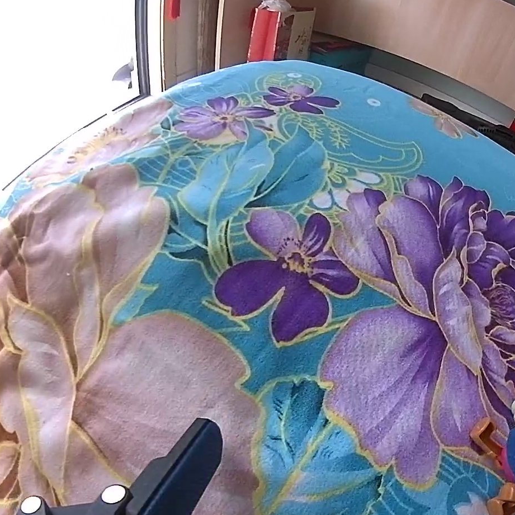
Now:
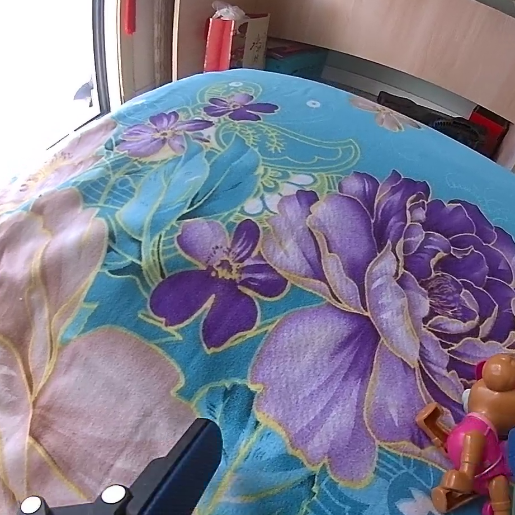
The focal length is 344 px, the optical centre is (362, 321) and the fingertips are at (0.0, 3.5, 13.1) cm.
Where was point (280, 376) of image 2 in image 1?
[351, 374]
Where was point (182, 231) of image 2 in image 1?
[251, 218]
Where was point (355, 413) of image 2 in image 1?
[422, 416]
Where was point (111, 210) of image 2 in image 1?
[171, 190]
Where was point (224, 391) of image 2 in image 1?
[292, 386]
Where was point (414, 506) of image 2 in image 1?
[470, 510]
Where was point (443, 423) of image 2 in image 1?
[495, 439]
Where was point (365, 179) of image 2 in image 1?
[429, 183]
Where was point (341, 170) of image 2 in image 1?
[406, 172]
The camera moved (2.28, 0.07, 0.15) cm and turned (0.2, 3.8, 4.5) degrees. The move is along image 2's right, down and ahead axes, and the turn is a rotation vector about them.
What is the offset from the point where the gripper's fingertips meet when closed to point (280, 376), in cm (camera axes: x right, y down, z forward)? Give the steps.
Same point in image 1: (351, 374)
Lens distortion: small
Corrected for the turn = (351, 374) rotated by (-0.2, -3.8, -4.5) degrees = (332, 377)
Shift in x = 332 − 280 = 52 px
Pixels from centre = 332 − 362 = -30 px
Depth = (focal length × move right − pixels from centre × move ahead) / shift = (344 × 2.28 − (-30) × 0.15) / 52 = (784.32 − (-4.5)) / 52 = 788.82 / 52 = 15.2 cm
Right of the camera = (x − centre x) × depth / focal length = (280 − 362) × 15.2 / 344 = -3.6 cm
Down from the camera = (y − centre y) × depth / focal length = (376 − 321) × 15.2 / 344 = 2.4 cm
From the fingertips = (right, down, depth) − fingertips = (-3.6, 2.4, 15.2) − (0.0, 3.5, 13.1) = (-3.6, -1.1, 2.1) cm
Between the fingers? no
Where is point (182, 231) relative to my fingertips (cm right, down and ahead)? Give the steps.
Same point in image 1: (251, 218)
Lens distortion: too large to triangulate
Estimated depth ≈ 15.8 cm
Right of the camera ≈ -9.5 cm
Down from the camera ≈ -4.7 cm
From the fingertips = (right, down, depth) − fingertips = (-9.5, -4.7, 15.8) − (0.0, 3.5, 13.1) = (-9.5, -8.2, 2.7) cm
Between the fingers? no
